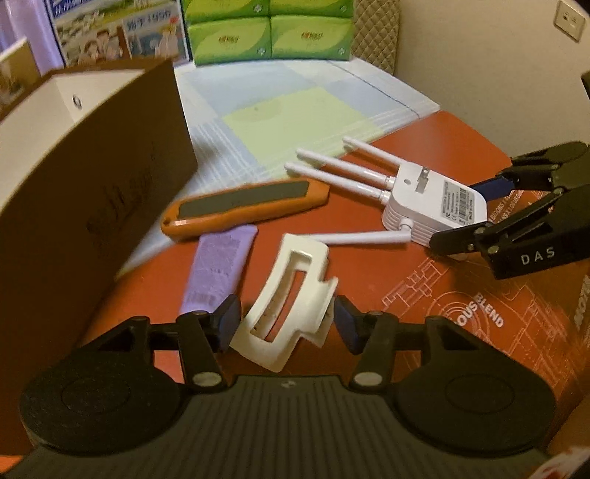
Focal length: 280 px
How much distance separates the camera from the spot at (98, 351)? Give it in cm. Round it.
=> 6 cm
At what distance from the camera does the spot at (172, 250) appear? Give it in cm. Round it.
=> 21 cm
How much distance separates the camera from the spot at (220, 195)? Give it in cm. Round it.
=> 21 cm
what is distance of the spot at (403, 56) to the camera
Give it in cm. Round it.
=> 73 cm
Distance, the spot at (403, 56) to the spot at (252, 339)? Give it in cm. Round it.
=> 97 cm
What is the true 3D distance from the spot at (329, 134) to the spot at (172, 250)? Give it in cm. Round it.
=> 20 cm
Range to the spot at (62, 257)? Give it in cm. Round it.
=> 13 cm
What's the additional depth of the spot at (329, 134) compared with the spot at (252, 339)? Give it in cm. Round it.
=> 13 cm
